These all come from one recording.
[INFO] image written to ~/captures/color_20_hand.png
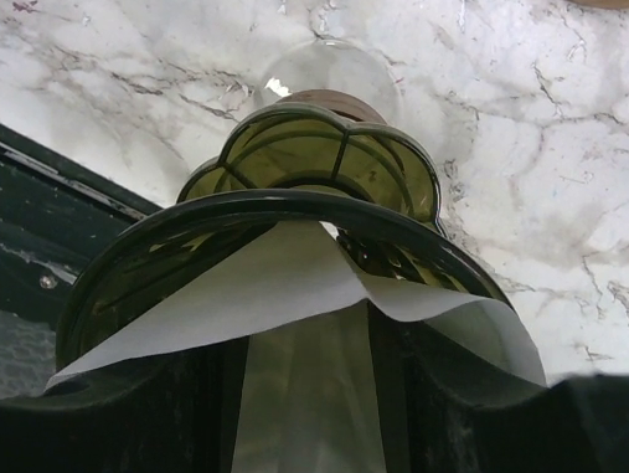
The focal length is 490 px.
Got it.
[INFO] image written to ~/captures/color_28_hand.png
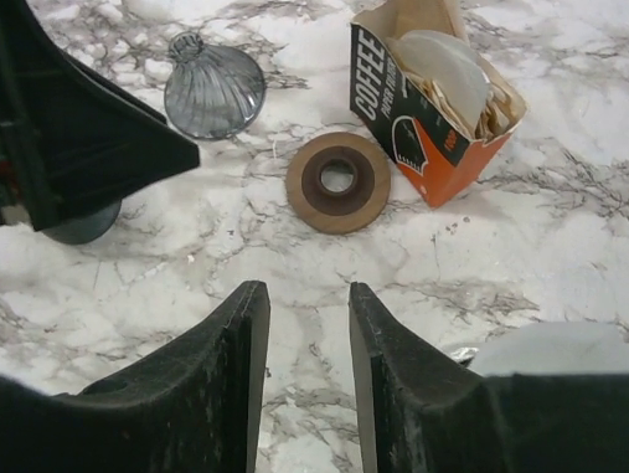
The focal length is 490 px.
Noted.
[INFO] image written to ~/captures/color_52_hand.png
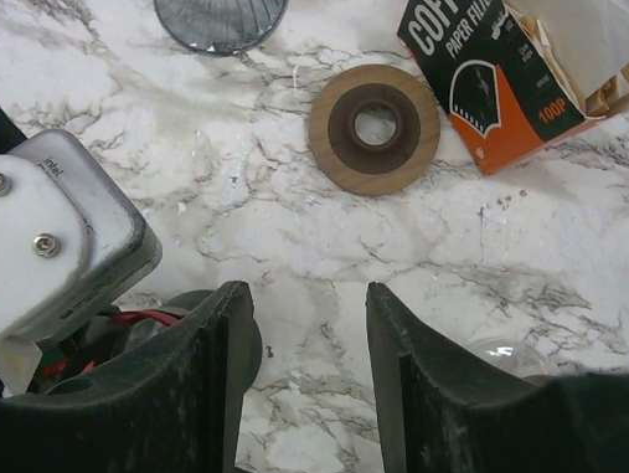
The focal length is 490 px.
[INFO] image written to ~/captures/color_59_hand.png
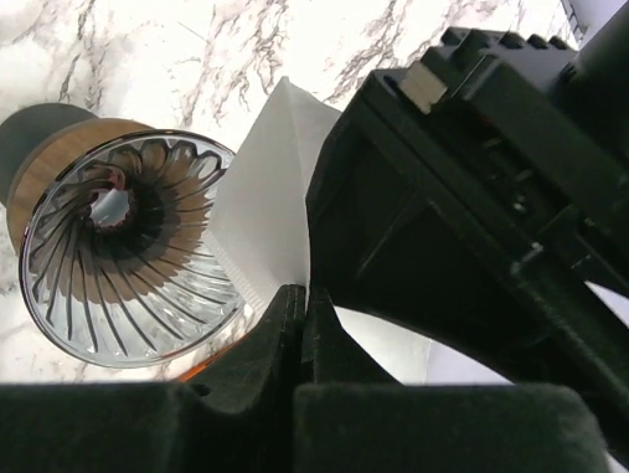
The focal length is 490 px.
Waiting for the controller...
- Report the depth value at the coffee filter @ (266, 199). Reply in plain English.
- The camera sees the coffee filter @ (266, 199) at a depth of 15.9 cm.
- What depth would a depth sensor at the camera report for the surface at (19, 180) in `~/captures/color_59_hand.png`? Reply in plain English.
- Along the camera's viewing axis, the surface at (19, 180) in `~/captures/color_59_hand.png` is 22.4 cm out.
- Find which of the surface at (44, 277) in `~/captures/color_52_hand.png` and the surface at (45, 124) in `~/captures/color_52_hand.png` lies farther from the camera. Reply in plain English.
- Comparing how far the surface at (44, 277) in `~/captures/color_52_hand.png` and the surface at (45, 124) in `~/captures/color_52_hand.png` are from the camera, the farther is the surface at (45, 124) in `~/captures/color_52_hand.png`.
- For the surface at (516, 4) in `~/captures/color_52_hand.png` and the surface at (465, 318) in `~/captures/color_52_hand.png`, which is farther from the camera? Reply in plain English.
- Seen from the camera, of the surface at (516, 4) in `~/captures/color_52_hand.png` and the surface at (465, 318) in `~/captures/color_52_hand.png` the further one is the surface at (465, 318) in `~/captures/color_52_hand.png`.
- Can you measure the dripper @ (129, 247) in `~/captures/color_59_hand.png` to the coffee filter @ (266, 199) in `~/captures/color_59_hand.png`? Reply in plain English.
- Going straight from the dripper @ (129, 247) in `~/captures/color_59_hand.png` to the coffee filter @ (266, 199) in `~/captures/color_59_hand.png` covers 14.3 cm.
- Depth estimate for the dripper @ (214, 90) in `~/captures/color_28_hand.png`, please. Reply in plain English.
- The image puts the dripper @ (214, 90) in `~/captures/color_28_hand.png` at a depth of 51.3 cm.
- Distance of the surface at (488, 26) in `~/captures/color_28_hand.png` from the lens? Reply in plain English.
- The camera sees the surface at (488, 26) in `~/captures/color_28_hand.png` at a depth of 49.5 cm.
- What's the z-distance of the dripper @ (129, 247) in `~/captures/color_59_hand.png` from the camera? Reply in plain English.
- Relative to the camera, the dripper @ (129, 247) in `~/captures/color_59_hand.png` sits at a depth of 27.1 cm.
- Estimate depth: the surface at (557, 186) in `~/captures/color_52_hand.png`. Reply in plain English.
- The distance from the camera to the surface at (557, 186) in `~/captures/color_52_hand.png` is 37.2 cm.
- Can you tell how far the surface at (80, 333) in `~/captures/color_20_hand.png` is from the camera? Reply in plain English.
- The surface at (80, 333) in `~/captures/color_20_hand.png` sits 10.8 cm from the camera.
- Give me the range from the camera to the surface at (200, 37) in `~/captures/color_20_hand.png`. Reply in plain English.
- The distance from the camera to the surface at (200, 37) in `~/captures/color_20_hand.png` is 27.1 cm.
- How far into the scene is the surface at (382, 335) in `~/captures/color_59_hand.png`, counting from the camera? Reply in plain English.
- In camera coordinates, the surface at (382, 335) in `~/captures/color_59_hand.png` has a depth of 15.4 cm.
